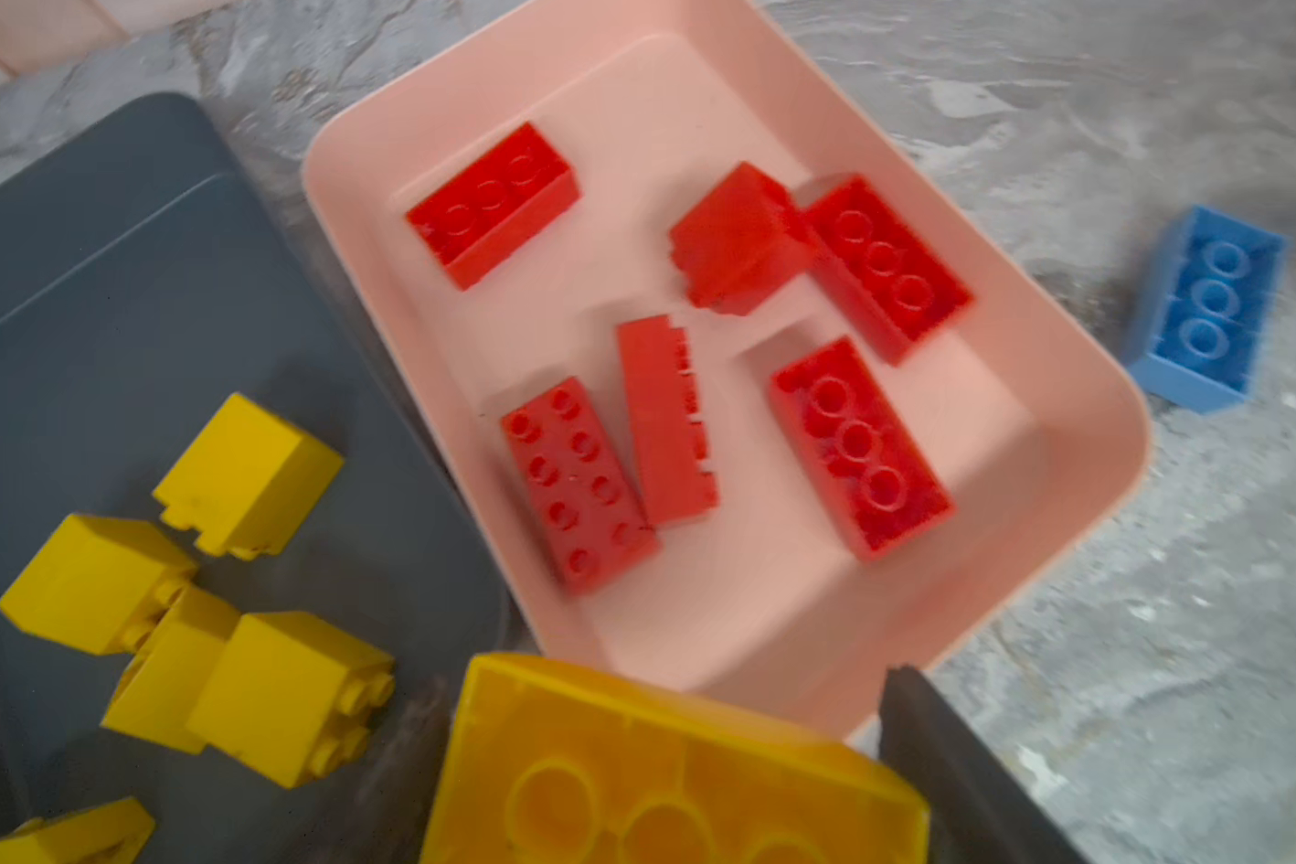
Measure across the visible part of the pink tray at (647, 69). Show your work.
Physical size: about 27.3 cm
Edge pixels: (439, 56), (953, 648)
Apparent size = sqrt((953 - 439)^2 + (648 - 56)^2) = 784 px
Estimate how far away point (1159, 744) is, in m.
0.19
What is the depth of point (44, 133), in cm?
31.4
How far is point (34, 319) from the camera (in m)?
0.27
